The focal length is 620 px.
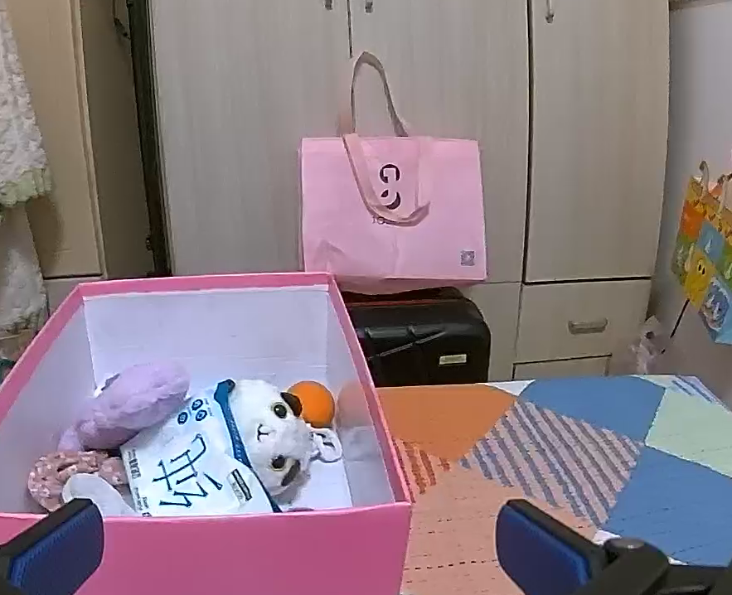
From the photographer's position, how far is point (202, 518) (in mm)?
211

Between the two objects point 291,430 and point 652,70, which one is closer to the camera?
point 291,430

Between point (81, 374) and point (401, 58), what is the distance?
0.865 meters

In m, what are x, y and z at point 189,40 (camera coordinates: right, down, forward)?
(-0.302, -0.469, 1.010)

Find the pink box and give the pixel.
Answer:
(204,578)

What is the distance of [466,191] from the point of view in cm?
107.5

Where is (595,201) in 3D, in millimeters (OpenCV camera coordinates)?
(494, -211, 1254)

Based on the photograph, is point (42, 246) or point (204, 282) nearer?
point (204, 282)

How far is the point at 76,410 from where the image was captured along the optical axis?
42.4cm

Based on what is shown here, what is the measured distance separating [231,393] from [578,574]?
12.20 inches

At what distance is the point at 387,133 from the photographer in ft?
3.705

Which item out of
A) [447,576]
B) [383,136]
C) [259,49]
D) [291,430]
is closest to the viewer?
[447,576]

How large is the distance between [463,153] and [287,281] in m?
0.687

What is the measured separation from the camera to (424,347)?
40.51 inches

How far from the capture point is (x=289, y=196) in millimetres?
1137

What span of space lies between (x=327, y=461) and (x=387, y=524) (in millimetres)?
208

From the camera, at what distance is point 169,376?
339 mm

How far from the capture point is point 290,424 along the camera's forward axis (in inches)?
14.70
